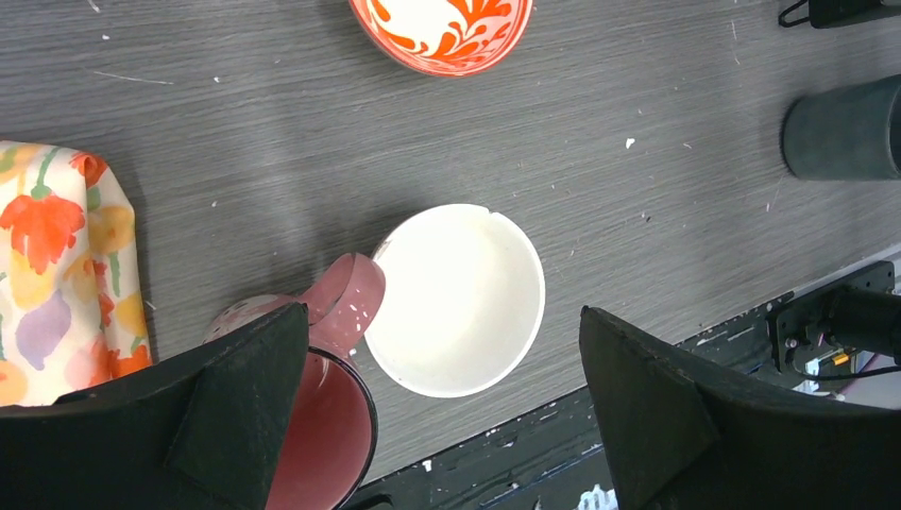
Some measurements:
On screen, is the orange floral cloth at (x=73, y=326) positioned down or up compared with the pink cup?
[1] down
[2] up
-> 2
To place the orange floral cloth at (x=73, y=326) at the white bowl at (x=452, y=332), which direction across the image would it travel, left or right?
[1] left
[2] right
-> 2
Tell me if the gripper is on the right or left side of the pink cup as shown in the photo.
[1] left
[2] right
-> 2
Moving the pink cup toward the white bowl at (x=452, y=332): up or down, as seen in the picture?
[1] up
[2] down
-> 1
